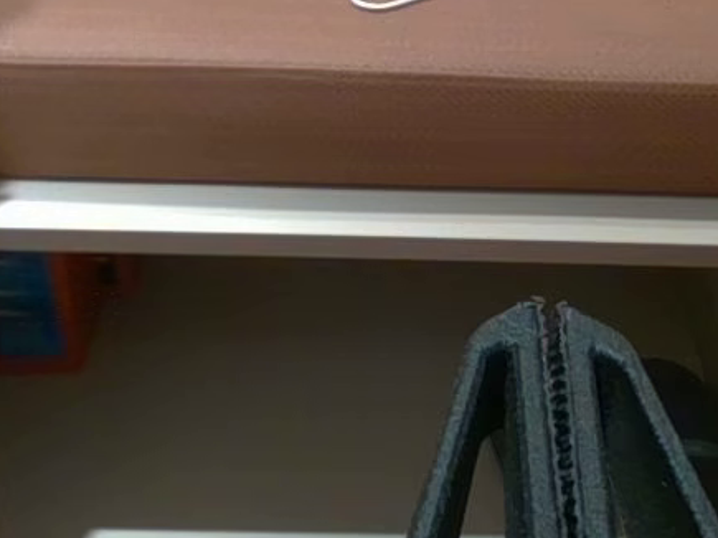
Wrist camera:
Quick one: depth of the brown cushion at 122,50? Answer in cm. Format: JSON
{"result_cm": 73.2}

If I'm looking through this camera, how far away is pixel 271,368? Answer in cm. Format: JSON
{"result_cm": 115.6}

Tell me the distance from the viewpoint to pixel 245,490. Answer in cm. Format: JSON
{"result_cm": 102.5}

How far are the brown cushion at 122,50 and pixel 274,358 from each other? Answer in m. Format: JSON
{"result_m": 0.502}

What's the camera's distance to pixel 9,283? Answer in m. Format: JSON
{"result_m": 1.089}

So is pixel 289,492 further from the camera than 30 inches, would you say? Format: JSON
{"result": true}

